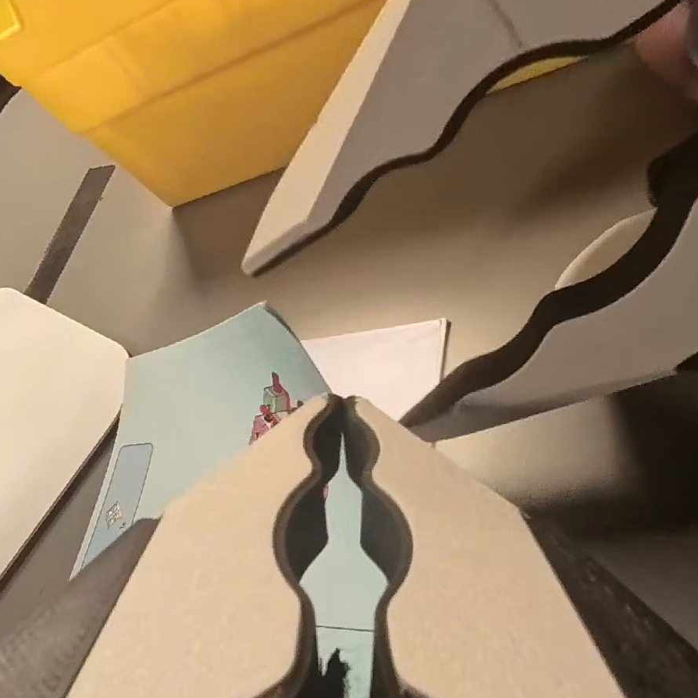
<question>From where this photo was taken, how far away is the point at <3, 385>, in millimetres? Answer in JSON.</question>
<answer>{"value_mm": 286}</answer>
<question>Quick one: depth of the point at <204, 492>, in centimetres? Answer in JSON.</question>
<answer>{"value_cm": 9.9}</answer>
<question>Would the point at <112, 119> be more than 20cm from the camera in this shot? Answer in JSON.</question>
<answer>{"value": true}</answer>
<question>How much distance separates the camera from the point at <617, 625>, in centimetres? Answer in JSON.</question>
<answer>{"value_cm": 7.3}</answer>
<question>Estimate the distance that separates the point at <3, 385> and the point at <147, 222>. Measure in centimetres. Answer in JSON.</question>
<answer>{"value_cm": 10.0}</answer>
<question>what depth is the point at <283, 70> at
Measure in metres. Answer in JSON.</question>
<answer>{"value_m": 0.242}</answer>
